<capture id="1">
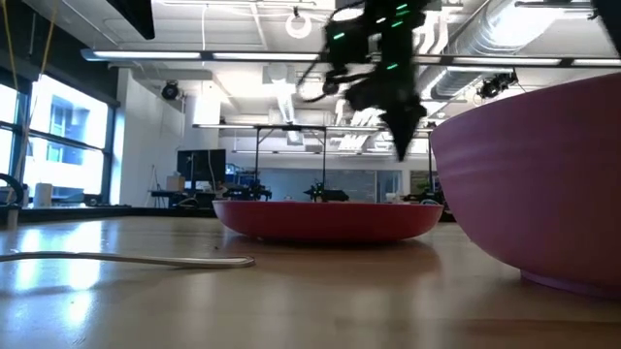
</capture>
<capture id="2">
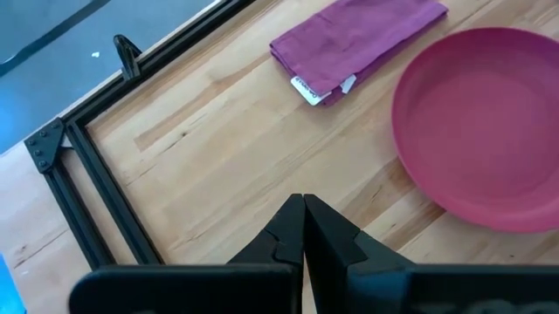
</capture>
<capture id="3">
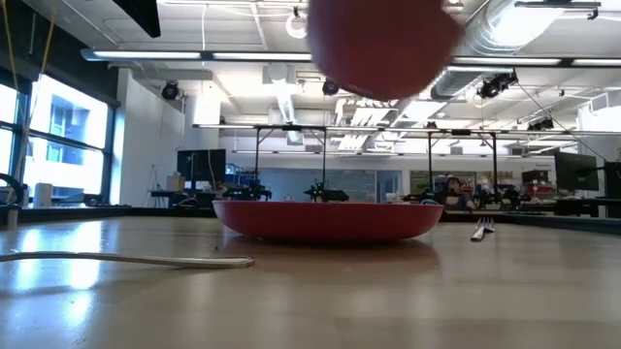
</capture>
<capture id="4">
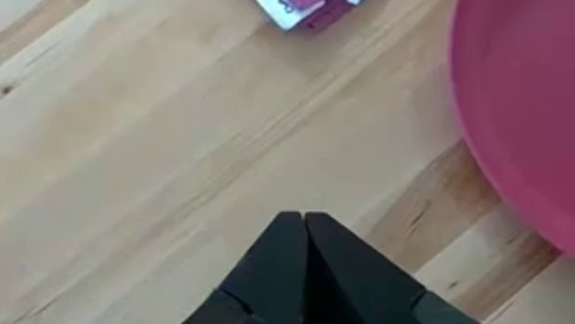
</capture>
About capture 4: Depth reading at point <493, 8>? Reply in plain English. Measured from the camera, point <493, 8> is 15.0 inches away.
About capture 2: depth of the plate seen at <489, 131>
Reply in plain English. The photo places the plate seen at <489, 131> at a depth of 13.8 inches.
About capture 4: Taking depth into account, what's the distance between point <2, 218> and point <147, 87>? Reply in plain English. Going straight from point <2, 218> to point <147, 87> covers 4.9 inches.
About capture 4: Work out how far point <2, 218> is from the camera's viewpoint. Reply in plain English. The distance from the camera to point <2, 218> is 14.9 inches.
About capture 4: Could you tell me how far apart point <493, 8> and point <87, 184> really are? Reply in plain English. Between point <493, 8> and point <87, 184>, the distance is 11.0 inches.
